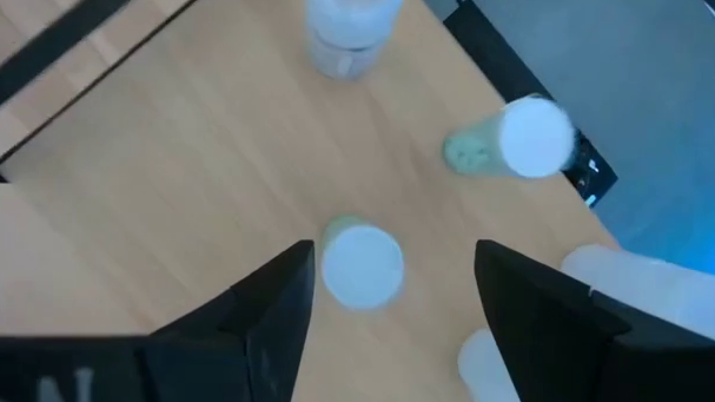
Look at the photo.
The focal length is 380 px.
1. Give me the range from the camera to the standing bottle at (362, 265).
119mm
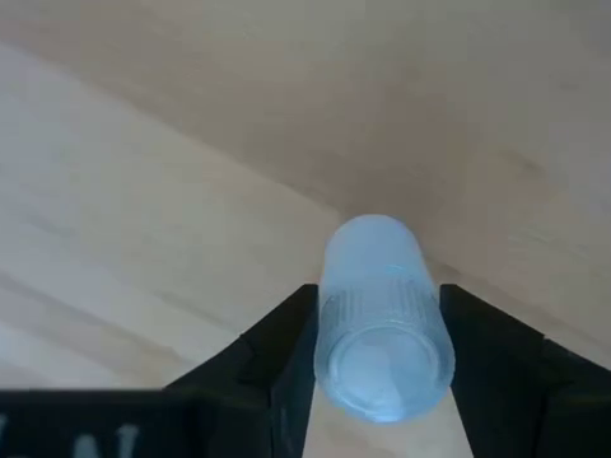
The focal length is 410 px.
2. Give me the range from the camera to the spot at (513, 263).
148mm
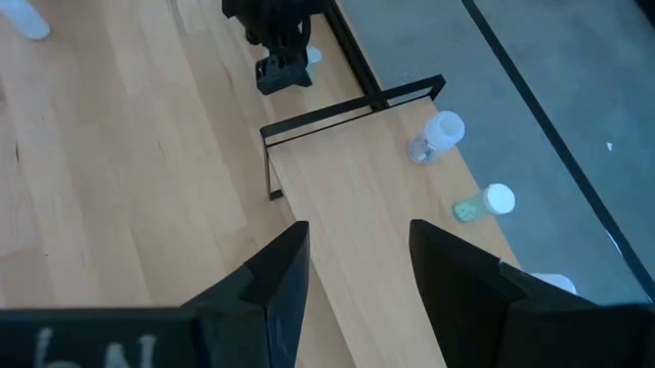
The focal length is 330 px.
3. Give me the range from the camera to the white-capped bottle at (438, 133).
301mm
